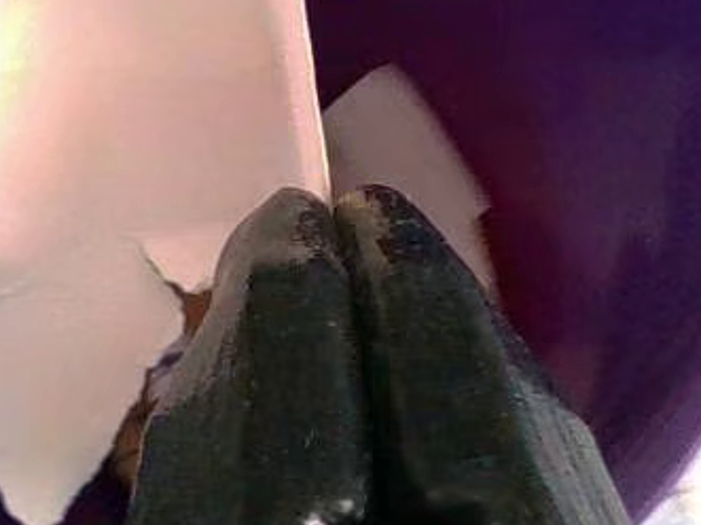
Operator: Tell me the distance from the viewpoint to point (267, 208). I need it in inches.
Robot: 3.5
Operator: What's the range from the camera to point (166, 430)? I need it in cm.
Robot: 6.3
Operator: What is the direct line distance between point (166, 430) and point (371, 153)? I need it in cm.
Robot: 34.2
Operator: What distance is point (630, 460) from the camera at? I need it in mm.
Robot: 134
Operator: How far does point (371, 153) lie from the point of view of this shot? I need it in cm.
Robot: 39.9
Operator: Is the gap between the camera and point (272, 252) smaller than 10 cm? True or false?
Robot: true
